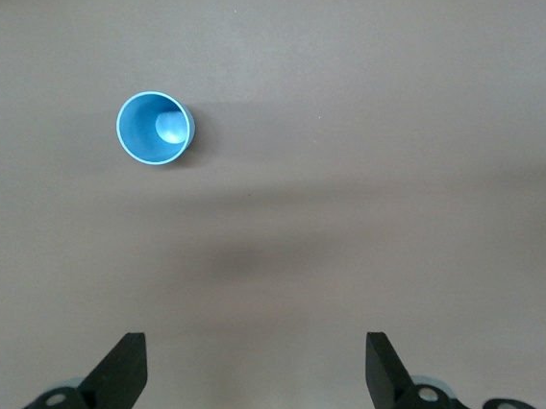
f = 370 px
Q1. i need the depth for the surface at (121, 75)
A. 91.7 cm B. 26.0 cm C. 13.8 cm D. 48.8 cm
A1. D

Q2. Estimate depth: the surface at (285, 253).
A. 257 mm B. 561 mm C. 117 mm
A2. B

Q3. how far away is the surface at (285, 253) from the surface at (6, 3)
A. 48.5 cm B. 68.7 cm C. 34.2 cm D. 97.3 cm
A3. A

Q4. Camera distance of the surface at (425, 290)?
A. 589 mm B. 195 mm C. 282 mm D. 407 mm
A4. A

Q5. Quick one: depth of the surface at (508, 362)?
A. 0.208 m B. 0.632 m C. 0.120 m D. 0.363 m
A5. B

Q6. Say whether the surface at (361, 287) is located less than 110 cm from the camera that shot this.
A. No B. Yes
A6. B

